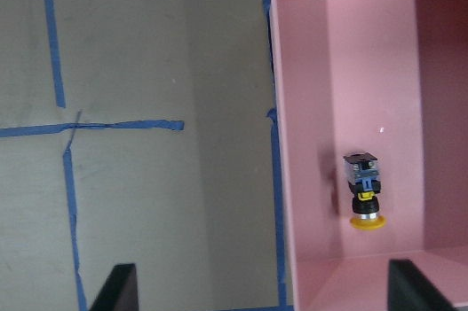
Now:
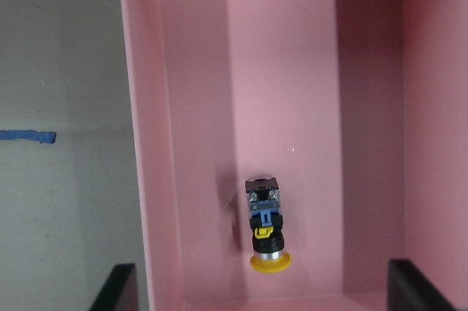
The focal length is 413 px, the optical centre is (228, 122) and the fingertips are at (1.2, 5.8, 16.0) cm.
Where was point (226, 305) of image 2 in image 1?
[327, 262]
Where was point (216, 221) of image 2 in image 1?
[318, 191]
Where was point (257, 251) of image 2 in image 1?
[358, 212]
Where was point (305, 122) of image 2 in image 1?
[391, 107]
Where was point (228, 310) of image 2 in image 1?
[330, 266]
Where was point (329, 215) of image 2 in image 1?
[412, 184]
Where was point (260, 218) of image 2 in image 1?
[362, 184]
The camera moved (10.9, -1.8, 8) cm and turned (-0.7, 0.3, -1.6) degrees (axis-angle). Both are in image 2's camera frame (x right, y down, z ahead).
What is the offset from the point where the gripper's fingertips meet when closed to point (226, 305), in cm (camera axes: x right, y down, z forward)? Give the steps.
Match in image 1: (327, 262)
Lens distortion: small
With the camera's turn undone = (327, 262) rotated by (0.7, -0.3, 1.6) degrees = (320, 259)
Parallax in x = 320 − 226 = 94 px
Pixels from centre = 320 − 228 = 92 px
Depth = (focal length × move right − pixels from centre × move ahead) / parallax = (413 × 10.9 − 92 × 8) / 94 = (4501.7 − 736) / 94 = 3765.7 / 94 = 40.1 cm
Right of the camera = (x − centre x) × depth / focal length = (226 − 228) × 40.1 / 413 = -0.2 cm
Down from the camera = (y − centre y) × depth / focal length = (305 − 122) × 40.1 / 413 = 17.8 cm
From the fingertips = (right, down, depth) − fingertips = (-0.2, 17.8, 40.1) − (1.2, 5.8, 16.0) = (-1.4, 12.0, 24.1) cm
Between the fingers? no
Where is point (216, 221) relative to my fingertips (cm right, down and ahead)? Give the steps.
Match in image 1: (318, 191)
Lens distortion: small
With the camera's turn undone = (318, 191) rotated by (0.7, -0.3, 1.6) degrees = (314, 188)
Parallax in x = 314 − 216 = 98 px
Pixels from centre = 314 − 228 = 86 px
Depth = (focal length × move right − pixels from centre × move ahead) / parallax = (413 × 10.9 − 86 × 8) / 98 = (4501.7 − 688) / 98 = 3813.7 / 98 = 38.9 cm
Right of the camera = (x − centre x) × depth / focal length = (216 − 228) × 38.9 / 413 = -1.1 cm
Down from the camera = (y − centre y) × depth / focal length = (221 − 122) × 38.9 / 413 = 9.3 cm
From the fingertips = (right, down, depth) − fingertips = (-1.1, 9.3, 38.9) − (1.2, 5.8, 16.0) = (-2.3, 3.5, 22.9) cm
Between the fingers? no
